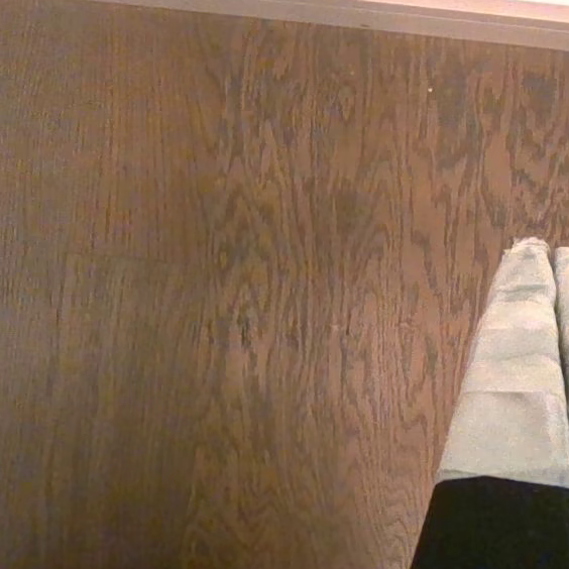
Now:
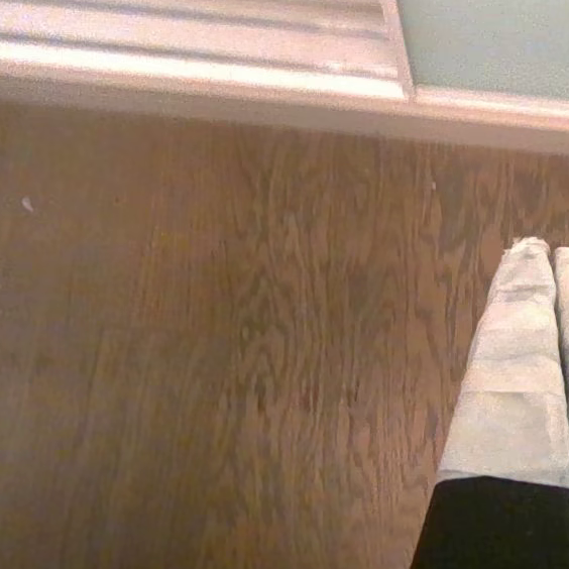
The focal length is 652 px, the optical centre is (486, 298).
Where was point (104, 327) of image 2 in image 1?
[67, 254]
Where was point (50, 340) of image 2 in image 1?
[10, 268]
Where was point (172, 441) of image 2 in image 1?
[152, 377]
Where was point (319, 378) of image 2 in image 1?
[307, 310]
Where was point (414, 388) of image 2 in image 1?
[410, 321]
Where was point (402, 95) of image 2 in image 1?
out of view
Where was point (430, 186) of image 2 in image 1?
[425, 89]
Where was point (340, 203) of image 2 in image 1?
[323, 110]
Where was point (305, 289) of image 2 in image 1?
[287, 210]
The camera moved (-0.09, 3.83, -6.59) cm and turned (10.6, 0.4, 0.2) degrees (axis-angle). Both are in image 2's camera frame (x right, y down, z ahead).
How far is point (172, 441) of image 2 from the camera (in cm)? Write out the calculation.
Same point in image 1: (152, 377)
Lens distortion: small
Without the rotation = (152, 377) rotated by (-10.6, -0.4, -0.2) degrees = (133, 505)
Shift in y = 505 - 441 = 64 px
Pixels from centre = 505 - 298 = 207 px
Depth = (focal length * move down - pixels from centre * move ahead) / shift = (652 * 3.83 - 207 * (-6.59)) / 64 = (2497.16 - (-1364.13)) / 64 = 3861.29 / 64 = 60.3 cm
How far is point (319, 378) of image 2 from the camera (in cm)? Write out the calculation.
Same point in image 1: (307, 310)
Lens distortion: small
Without the rotation = (307, 310) rotated by (-10.6, -0.4, -0.2) degrees = (299, 433)
Shift in y = 433 - 378 = 55 px
Pixels from centre = 433 - 298 = 135 px
Depth = (focal length * move down - pixels from centre * move ahead) / shift = (652 * 3.83 - 135 * (-6.59)) / 55 = (2497.16 - (-889.65)) / 55 = 3386.81 / 55 = 61.6 cm
